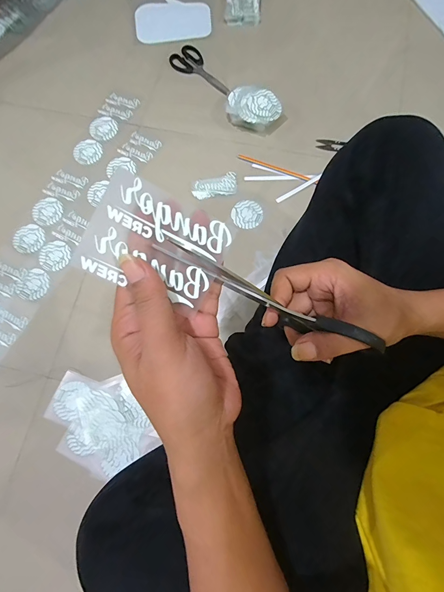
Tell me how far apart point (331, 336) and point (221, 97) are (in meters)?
0.72

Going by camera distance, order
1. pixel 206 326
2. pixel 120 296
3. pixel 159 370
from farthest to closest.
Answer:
1. pixel 206 326
2. pixel 120 296
3. pixel 159 370

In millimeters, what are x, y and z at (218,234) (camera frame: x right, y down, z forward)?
(-2, -45, 226)

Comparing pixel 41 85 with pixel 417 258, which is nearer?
pixel 417 258

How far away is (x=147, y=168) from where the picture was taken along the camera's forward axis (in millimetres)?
704

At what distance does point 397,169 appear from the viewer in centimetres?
37.8

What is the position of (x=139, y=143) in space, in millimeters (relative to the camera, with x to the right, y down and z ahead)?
(-193, -357, 720)

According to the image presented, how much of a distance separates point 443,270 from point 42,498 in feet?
2.40

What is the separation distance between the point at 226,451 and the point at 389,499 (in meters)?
0.16

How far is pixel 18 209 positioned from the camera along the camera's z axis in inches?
35.16

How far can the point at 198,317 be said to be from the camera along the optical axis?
237mm

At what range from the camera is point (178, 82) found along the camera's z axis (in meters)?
0.77

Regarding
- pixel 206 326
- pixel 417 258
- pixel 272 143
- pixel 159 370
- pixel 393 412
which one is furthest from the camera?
pixel 272 143

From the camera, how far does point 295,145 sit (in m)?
0.72

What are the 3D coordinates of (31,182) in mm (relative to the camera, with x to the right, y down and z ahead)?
(-544, -325, 878)

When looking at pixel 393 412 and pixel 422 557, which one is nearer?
pixel 422 557

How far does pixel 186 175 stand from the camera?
696mm

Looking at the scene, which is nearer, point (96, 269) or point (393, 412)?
point (96, 269)

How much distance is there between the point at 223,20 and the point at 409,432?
1.01 metres

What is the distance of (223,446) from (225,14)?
1021 mm

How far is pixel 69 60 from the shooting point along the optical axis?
770 millimetres

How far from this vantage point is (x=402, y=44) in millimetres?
786

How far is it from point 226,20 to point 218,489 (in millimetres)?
1035
